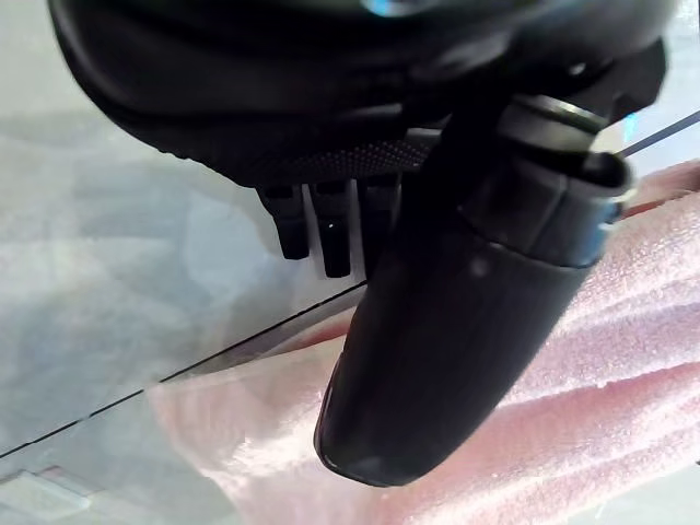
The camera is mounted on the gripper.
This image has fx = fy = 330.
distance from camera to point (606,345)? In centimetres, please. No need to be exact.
13 cm.
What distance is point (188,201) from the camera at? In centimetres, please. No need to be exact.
19 cm.
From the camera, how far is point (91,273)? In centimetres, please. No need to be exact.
22 cm.
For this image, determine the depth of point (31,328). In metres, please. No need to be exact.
0.25 m.
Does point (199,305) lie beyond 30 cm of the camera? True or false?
False.
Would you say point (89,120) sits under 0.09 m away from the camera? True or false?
False.
